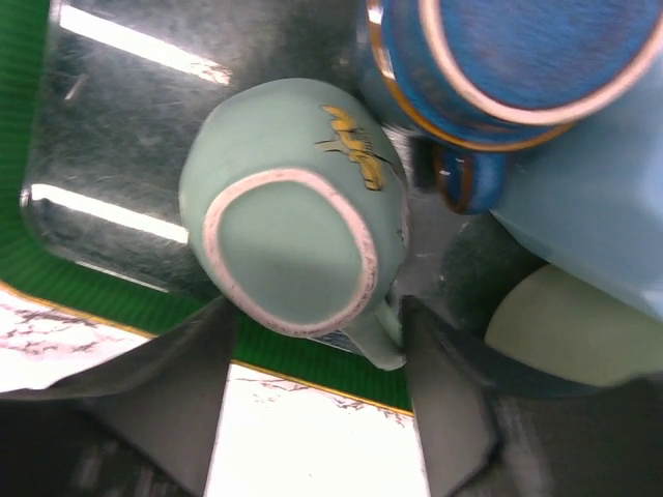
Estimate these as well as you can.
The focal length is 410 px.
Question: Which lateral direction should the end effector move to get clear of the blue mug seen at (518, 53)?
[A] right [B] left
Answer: [B] left

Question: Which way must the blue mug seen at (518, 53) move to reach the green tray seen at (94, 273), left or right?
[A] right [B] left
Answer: [B] left

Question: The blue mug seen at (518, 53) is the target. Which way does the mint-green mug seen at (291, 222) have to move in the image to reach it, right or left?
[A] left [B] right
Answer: [B] right

